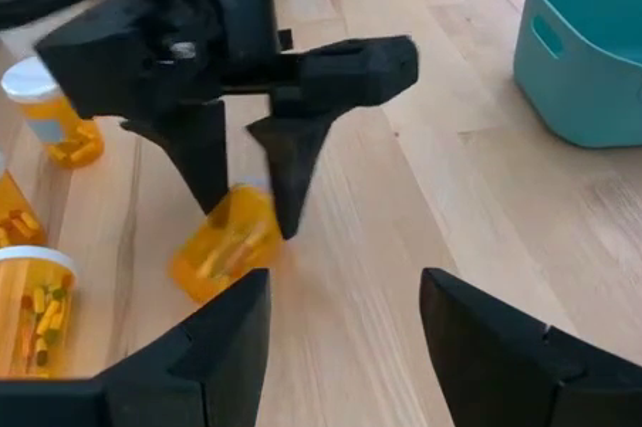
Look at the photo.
Turning the picture 90 degrees anticlockwise into portrait, which half would hold the teal bin at pixel 625,4, the top or bottom? Answer: top
Could the gripper sweep through the whole left half of the photo and hit the part of the teal bin at pixel 625,4? Answer: no
